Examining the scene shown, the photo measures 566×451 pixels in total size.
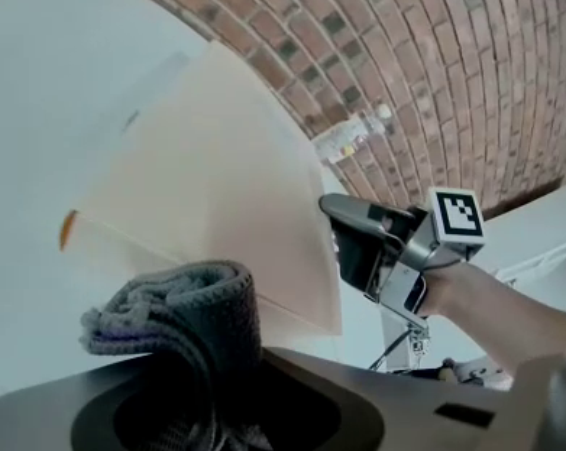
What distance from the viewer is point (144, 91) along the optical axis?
193 millimetres

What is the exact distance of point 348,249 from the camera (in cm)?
29.6

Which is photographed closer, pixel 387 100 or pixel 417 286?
pixel 417 286

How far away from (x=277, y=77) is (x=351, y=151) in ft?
0.940

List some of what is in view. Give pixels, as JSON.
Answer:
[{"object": "folded grey cloth", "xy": [184, 314]}, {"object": "slab", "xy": [213, 192]}]

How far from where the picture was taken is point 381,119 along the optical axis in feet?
1.770

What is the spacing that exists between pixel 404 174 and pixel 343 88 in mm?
437

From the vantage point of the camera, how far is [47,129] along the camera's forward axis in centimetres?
9.6

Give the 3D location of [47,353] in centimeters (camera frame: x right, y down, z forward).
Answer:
(-12.5, 7.1, 6.3)

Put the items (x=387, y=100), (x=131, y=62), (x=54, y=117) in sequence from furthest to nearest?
(x=387, y=100) → (x=131, y=62) → (x=54, y=117)

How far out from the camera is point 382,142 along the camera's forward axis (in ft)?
2.282

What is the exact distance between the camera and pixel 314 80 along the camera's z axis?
0.517 m

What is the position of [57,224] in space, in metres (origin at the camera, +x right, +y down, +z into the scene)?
(-0.137, -0.003, 0.089)

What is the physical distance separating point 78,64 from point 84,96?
0.052 meters

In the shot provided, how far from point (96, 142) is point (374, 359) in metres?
0.679

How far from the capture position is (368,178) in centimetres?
83.2

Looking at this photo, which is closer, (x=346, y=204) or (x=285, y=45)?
(x=346, y=204)

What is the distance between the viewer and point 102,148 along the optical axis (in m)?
0.133
